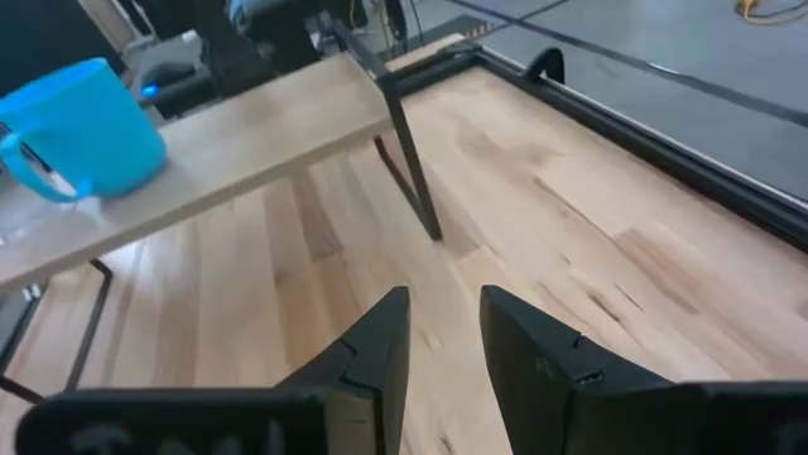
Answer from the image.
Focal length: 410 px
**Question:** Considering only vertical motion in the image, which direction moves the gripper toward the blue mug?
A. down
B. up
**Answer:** B.

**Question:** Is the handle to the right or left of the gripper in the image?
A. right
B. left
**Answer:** B.

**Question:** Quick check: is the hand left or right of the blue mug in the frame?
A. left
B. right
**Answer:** B.

